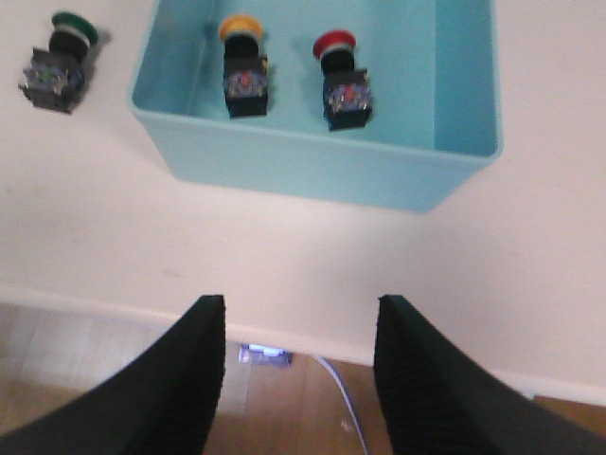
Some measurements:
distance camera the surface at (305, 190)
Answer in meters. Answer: 0.363 m.
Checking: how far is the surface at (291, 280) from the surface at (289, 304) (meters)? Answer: 0.019 m.
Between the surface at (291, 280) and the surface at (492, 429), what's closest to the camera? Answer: The surface at (492, 429).
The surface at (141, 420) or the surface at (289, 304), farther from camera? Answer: The surface at (289, 304).
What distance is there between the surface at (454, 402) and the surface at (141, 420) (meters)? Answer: 0.045 m.
